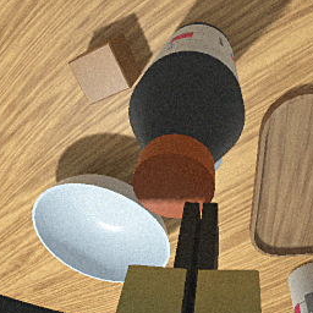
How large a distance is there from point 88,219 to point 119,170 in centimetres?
9.6

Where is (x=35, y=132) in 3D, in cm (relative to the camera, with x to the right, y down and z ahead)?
(-14.5, -2.6, 34.7)

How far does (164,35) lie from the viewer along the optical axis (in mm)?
264

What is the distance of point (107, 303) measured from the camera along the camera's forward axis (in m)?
0.543

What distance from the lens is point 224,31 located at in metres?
0.251

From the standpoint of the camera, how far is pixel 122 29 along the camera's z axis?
267 millimetres

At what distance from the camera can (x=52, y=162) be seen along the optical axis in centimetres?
36.7

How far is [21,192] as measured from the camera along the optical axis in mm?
409

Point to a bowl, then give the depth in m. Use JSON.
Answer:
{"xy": [99, 226], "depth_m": 0.408}

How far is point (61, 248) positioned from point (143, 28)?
288 mm

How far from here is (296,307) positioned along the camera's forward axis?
0.367 meters

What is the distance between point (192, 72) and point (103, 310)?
564mm

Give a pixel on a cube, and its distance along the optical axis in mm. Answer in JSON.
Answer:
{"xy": [105, 69], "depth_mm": 246}

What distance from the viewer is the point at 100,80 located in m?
0.252

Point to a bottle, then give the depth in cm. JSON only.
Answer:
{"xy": [190, 110], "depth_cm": 12.4}

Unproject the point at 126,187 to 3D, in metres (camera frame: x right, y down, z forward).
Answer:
(-0.031, 0.032, 0.312)
